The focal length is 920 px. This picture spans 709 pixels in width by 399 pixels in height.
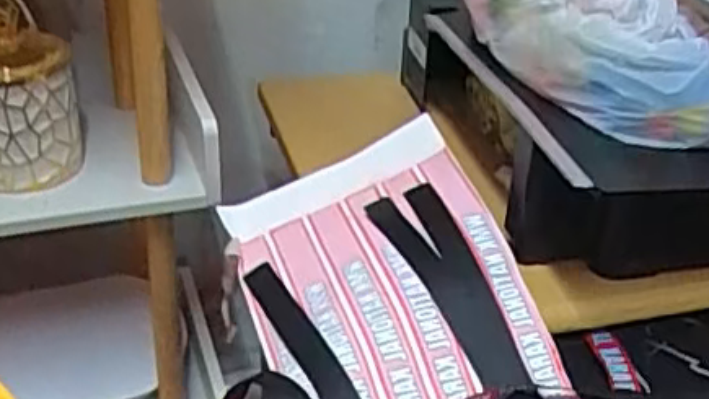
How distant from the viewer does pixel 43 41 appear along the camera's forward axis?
2.920 feet

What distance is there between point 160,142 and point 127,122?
0.510 ft

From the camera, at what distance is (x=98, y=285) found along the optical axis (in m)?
1.08

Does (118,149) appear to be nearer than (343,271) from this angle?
No

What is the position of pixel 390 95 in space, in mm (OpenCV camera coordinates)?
(47, -134, 1193)

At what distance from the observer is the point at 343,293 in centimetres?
72.8

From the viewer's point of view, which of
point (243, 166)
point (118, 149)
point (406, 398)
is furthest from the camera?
point (243, 166)

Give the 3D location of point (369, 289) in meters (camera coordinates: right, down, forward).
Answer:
(0.012, 0.070, 0.724)

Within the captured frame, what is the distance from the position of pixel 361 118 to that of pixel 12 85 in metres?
0.52

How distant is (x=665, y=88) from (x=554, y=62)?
0.307ft

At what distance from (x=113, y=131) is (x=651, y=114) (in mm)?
592

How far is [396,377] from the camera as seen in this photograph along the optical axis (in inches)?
26.31

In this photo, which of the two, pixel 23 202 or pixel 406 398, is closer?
pixel 406 398

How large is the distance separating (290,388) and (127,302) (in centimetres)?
46.0

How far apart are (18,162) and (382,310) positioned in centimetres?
37.8

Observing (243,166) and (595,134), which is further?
(243,166)

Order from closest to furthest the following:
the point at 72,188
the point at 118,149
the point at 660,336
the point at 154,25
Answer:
1. the point at 660,336
2. the point at 154,25
3. the point at 72,188
4. the point at 118,149

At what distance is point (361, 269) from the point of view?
745 mm

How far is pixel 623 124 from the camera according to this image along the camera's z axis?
0.69 meters

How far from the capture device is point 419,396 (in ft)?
2.15

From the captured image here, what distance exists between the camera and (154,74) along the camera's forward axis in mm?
838

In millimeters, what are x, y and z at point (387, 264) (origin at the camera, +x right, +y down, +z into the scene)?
(27, 53, 754)

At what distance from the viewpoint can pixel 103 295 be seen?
3.547ft
